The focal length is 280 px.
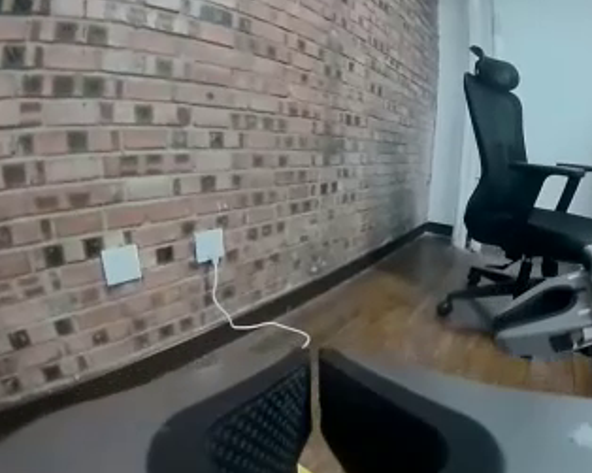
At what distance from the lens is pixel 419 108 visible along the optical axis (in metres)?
1.753

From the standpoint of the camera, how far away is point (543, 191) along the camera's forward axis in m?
1.555

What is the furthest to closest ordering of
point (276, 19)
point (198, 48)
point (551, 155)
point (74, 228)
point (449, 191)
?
point (449, 191)
point (551, 155)
point (276, 19)
point (198, 48)
point (74, 228)

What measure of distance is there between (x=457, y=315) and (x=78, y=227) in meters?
1.347

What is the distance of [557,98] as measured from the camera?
1.338 meters

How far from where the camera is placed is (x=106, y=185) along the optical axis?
1.969 ft

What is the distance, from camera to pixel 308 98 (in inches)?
39.22

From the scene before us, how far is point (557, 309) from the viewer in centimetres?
23.8

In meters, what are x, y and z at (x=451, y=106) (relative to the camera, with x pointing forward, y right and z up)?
(1.932, 1.236, 1.027)

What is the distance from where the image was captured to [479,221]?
98.9 cm

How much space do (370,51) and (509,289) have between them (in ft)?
4.215

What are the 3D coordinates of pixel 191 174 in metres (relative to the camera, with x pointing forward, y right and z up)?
(0.751, -0.290, 0.168)

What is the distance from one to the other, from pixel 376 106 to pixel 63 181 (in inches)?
53.37

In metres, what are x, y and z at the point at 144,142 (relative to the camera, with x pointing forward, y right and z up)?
(0.637, -0.377, 0.226)

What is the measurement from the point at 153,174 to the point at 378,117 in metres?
1.164

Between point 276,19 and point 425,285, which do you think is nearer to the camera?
point 276,19

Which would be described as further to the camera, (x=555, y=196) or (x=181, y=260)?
(x=555, y=196)

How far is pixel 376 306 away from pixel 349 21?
128.9 centimetres

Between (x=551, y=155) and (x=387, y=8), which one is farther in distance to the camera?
(x=551, y=155)

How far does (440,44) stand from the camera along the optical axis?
1839 millimetres

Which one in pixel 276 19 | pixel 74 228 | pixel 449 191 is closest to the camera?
pixel 74 228

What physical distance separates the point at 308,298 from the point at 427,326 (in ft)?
1.687

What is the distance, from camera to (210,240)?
83.8 centimetres
